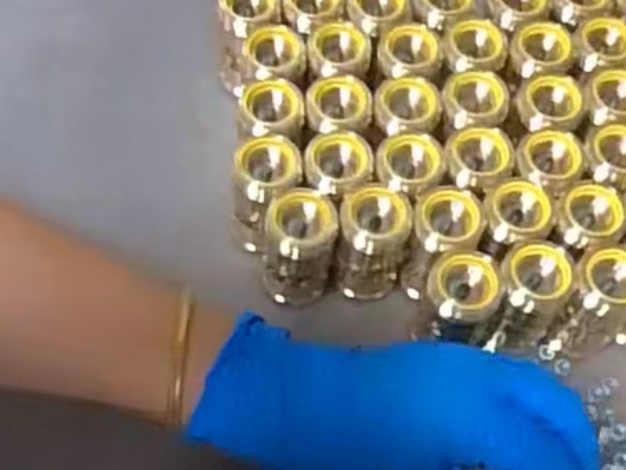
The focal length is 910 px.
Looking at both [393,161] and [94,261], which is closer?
[94,261]

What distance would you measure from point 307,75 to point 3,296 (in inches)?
7.04

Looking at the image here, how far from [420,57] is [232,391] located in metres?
0.19

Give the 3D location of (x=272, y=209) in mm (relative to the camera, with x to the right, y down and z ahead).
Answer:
(-18, -11, 403)

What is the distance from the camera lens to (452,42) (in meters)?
0.44

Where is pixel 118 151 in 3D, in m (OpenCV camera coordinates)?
(-0.104, -0.045, 0.482)

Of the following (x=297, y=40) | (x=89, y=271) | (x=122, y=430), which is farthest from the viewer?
(x=297, y=40)

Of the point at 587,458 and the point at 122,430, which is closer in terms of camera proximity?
the point at 587,458

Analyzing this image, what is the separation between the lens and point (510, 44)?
442 millimetres

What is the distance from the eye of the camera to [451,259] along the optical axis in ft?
1.27

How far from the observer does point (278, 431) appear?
0.35 metres

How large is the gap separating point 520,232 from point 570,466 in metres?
0.10

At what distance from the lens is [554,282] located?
38.9 centimetres

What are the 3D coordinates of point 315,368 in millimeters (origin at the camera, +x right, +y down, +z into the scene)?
(1, 53, 359)

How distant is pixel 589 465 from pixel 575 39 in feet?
0.68

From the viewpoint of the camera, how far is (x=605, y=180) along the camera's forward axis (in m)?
0.41

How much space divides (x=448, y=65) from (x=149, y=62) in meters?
0.17

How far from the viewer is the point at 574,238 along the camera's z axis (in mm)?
399

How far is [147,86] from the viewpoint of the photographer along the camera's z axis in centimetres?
49.5

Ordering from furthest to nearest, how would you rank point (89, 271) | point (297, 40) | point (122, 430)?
point (297, 40)
point (122, 430)
point (89, 271)

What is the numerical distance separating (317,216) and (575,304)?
119mm

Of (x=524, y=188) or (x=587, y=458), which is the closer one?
(x=587, y=458)

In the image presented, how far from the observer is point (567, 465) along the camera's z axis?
1.160ft
